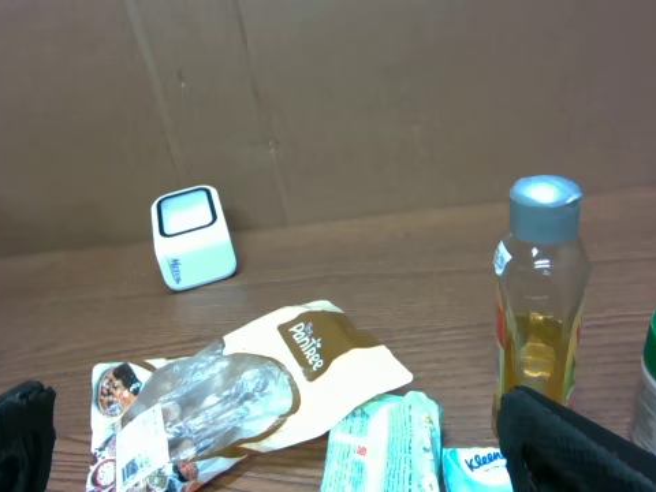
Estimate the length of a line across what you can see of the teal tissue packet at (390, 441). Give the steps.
True size ~ 6.5 cm
Opposite edges: (330, 441), (440, 441)
Size in the image = 440 - 330 = 110 px
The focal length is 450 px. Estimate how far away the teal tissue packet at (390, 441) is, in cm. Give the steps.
Distance from the camera = focal length * true size / size in the image = 450 * 6.5 / 110 = 26.6 cm
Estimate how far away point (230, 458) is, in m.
0.29
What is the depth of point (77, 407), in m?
0.39
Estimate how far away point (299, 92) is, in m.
0.57
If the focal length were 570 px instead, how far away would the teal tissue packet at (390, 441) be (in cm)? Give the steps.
Distance from the camera = focal length * true size / size in the image = 570 * 6.5 / 110 = 33.7 cm
